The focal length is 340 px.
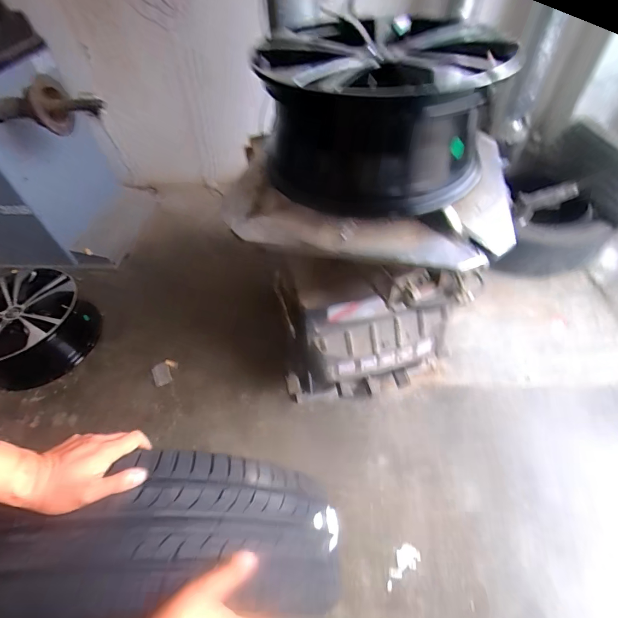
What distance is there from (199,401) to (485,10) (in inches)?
64.18

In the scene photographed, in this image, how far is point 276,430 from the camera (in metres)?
1.069

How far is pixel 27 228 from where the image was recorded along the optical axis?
1.400 metres

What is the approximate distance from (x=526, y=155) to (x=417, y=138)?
1514mm

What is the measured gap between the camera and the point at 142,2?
124.8cm

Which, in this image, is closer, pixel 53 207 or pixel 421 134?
pixel 421 134

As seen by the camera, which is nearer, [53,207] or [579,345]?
[579,345]

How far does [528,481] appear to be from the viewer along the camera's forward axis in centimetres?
95.0

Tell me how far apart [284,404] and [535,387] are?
0.824 meters

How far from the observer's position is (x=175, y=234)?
1857 mm

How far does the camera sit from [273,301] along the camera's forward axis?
1469 mm

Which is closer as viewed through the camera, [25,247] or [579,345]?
[579,345]

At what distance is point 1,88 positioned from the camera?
110.9cm

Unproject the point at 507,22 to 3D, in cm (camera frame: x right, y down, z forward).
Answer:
(73.9, -106.7, 127.3)

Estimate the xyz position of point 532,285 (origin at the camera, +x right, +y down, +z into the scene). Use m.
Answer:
(0.859, -0.089, 1.310)

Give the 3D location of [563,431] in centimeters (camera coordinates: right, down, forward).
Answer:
(77.3, 37.3, 103.7)

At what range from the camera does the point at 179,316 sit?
5.050 feet

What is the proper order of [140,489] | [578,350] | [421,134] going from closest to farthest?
1. [140,489]
2. [421,134]
3. [578,350]

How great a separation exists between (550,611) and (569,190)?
108.6 centimetres

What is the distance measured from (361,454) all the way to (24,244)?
1.601 m

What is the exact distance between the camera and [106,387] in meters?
1.180

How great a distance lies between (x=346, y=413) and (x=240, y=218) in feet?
2.336

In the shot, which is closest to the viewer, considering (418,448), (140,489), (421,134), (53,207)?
(140,489)
